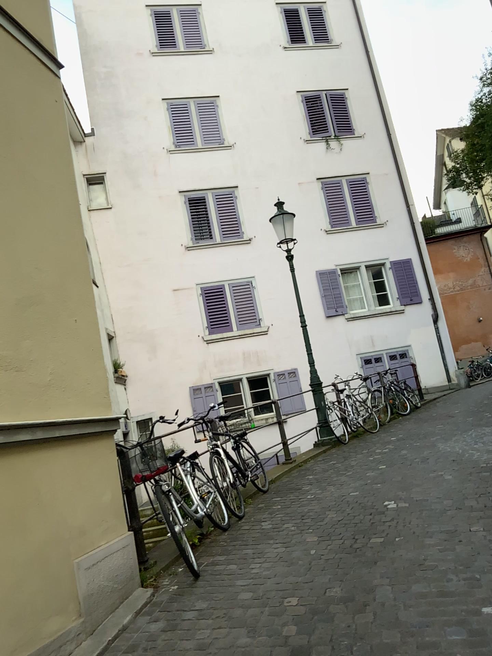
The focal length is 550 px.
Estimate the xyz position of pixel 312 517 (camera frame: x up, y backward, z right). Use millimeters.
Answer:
(-1705, -4875, 585)

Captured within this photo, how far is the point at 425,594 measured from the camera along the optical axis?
304 centimetres

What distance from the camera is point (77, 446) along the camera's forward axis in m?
3.56

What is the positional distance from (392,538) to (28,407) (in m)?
2.68

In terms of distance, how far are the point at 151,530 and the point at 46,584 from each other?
5.75 ft

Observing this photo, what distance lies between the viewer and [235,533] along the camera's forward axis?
4.81m

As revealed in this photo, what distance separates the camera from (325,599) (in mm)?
3186

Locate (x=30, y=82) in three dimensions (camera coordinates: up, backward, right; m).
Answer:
(1.77, -3.98, -1.57)

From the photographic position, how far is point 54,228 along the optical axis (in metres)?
3.86

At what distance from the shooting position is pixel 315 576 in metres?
3.53

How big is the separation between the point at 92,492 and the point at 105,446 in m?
0.39

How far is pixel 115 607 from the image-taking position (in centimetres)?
344

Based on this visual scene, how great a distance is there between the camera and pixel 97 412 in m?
3.89

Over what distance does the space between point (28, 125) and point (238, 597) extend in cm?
347

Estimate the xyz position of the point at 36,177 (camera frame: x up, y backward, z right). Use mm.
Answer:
(1038, -3807, -1468)

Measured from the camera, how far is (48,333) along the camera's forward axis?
3496mm
